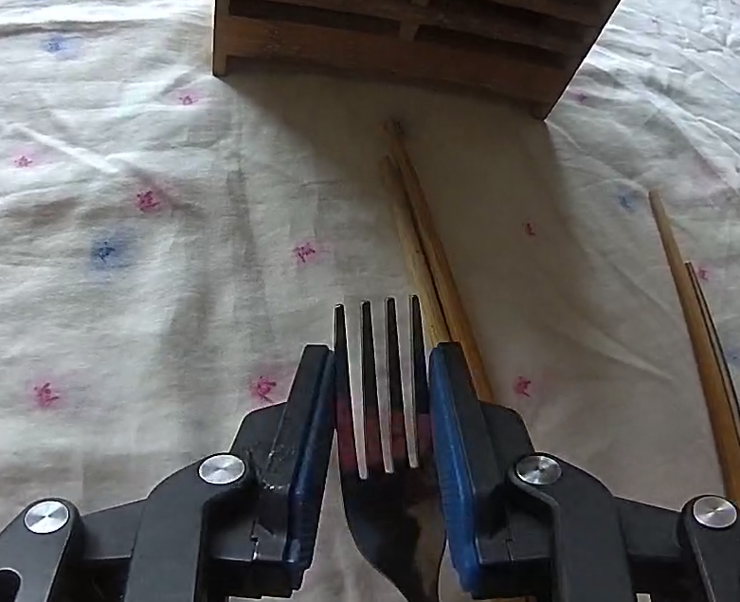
distance camera to the spot at (113, 152) ... 0.17 m.
the spot at (557, 147) distance from viewpoint ... 0.22 m.
the spot at (645, 468) camera range ... 0.16 m.
estimated depth of the spot at (644, 231) ... 0.21 m.
estimated 3D distance, the spot at (644, 231) to the spot at (113, 152) ... 0.20 m.
the spot at (599, 550) depth estimate ... 0.07 m.
range to the spot at (182, 236) ... 0.16 m.
